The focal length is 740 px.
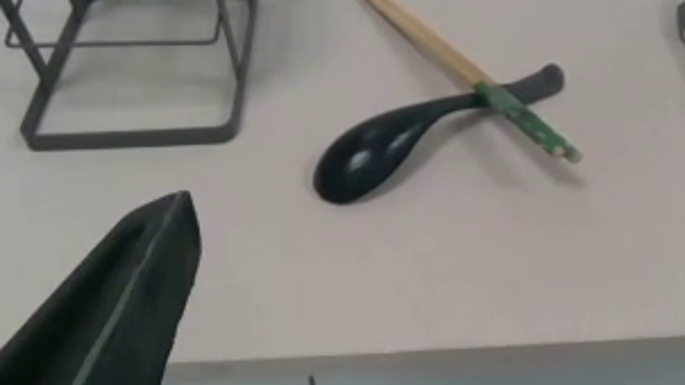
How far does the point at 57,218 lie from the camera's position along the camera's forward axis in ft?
1.279

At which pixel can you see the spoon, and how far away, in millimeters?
(366, 157), 374 millimeters

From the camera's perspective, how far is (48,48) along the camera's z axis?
484 mm

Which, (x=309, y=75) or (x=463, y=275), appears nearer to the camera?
(x=463, y=275)

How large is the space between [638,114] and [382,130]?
0.158 m

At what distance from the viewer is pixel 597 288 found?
0.335 m

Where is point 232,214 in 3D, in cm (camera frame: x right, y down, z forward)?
(-5.5, 1.1, 38.3)

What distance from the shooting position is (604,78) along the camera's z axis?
0.444 m

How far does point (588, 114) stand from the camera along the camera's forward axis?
1.380 feet

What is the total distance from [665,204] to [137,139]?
28.5 centimetres

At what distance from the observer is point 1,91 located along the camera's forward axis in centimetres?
46.4

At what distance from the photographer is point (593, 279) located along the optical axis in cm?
33.9

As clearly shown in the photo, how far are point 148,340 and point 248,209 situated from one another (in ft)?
0.911

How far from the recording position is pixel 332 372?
32.8 centimetres

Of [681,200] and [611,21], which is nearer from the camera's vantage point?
[681,200]

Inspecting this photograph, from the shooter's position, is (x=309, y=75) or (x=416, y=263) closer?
(x=416, y=263)

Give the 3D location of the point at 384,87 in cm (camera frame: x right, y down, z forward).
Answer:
(2.6, -6.3, 44.7)

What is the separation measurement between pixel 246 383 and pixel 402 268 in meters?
0.099
